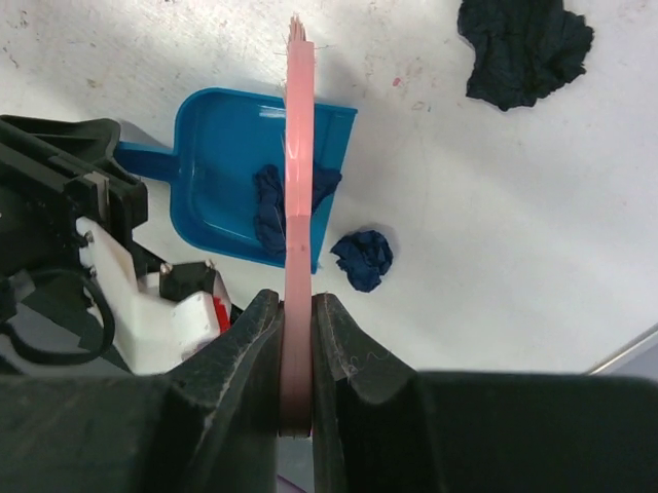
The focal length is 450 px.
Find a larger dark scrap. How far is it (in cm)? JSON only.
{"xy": [522, 46], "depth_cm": 24.2}
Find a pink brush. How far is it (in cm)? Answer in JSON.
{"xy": [296, 153], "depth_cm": 15.6}
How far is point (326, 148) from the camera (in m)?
0.293
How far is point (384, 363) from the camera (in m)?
0.085
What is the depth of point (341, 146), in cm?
29.3
